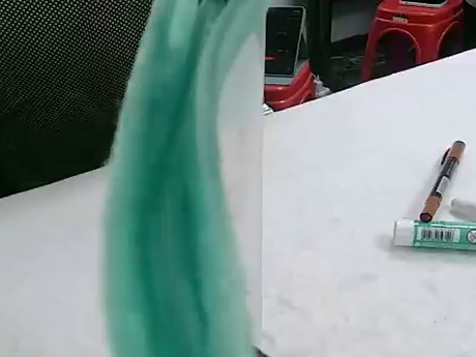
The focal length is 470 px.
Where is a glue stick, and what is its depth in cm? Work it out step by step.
Location: (445, 235)
Endpoints: (456, 249), (457, 222)
Size in the image = √((457 − 456)² + (249 − 222)²) = 27 px
Physical size ≈ 1.8 cm
Distance = focal length × physical size ÷ size in the image = 470 × 1.8 ÷ 27 = 31.3 cm
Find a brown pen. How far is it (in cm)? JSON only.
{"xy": [451, 158], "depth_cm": 37.7}
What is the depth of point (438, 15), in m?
1.35
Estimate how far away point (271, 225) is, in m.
0.38
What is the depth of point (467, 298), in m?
0.29
